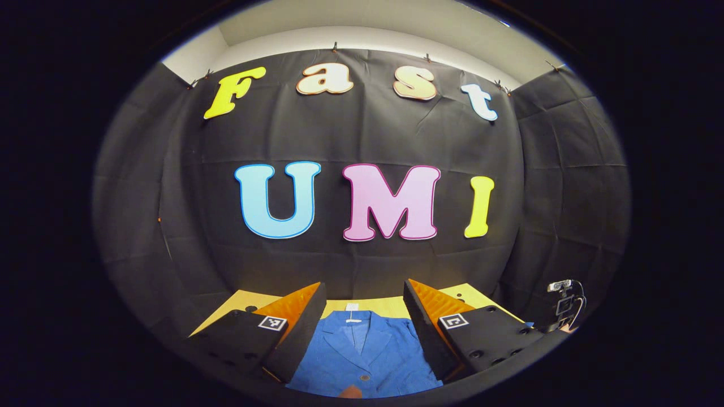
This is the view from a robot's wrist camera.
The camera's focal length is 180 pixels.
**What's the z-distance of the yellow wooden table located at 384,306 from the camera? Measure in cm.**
62.3 centimetres

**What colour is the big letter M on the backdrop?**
Pinkish purple

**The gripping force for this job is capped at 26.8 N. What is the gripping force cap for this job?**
The gripping force is capped at 26.8 N.

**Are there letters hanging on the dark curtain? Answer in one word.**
Yes

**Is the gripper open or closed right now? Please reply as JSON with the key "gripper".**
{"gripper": "open"}

